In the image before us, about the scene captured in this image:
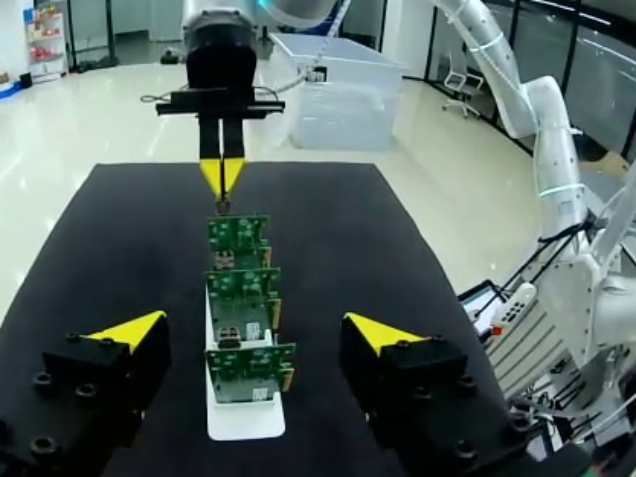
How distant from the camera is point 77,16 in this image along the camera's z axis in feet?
10.97

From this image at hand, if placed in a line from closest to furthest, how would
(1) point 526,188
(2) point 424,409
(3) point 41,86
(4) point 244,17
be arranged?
(2) point 424,409
(4) point 244,17
(1) point 526,188
(3) point 41,86

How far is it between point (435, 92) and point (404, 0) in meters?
1.85

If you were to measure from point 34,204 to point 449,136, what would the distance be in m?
4.18

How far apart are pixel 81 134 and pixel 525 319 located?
3378 millimetres

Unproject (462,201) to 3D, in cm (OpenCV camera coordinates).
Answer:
(117.7, -25.9, 239.4)

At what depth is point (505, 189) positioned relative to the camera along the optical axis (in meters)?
2.71

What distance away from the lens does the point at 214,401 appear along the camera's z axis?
0.31m

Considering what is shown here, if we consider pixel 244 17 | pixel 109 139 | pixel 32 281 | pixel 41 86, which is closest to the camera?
pixel 244 17

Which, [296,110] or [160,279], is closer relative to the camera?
[160,279]

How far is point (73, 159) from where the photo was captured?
2.00 metres

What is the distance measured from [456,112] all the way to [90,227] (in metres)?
5.32

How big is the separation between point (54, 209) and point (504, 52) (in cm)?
233.8

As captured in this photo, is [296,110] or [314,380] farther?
[296,110]

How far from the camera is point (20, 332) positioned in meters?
0.28

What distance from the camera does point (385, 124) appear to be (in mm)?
2615

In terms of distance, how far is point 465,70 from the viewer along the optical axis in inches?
170.53

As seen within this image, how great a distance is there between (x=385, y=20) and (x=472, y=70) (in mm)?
1776

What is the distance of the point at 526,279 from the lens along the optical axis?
24.23 inches

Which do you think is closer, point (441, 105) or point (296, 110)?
point (296, 110)

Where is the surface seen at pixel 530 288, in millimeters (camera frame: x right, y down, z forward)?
(475, 125, 596)

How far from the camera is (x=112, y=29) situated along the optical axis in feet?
12.18

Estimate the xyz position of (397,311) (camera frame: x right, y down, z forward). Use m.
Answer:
(0.118, 0.108, 0.454)
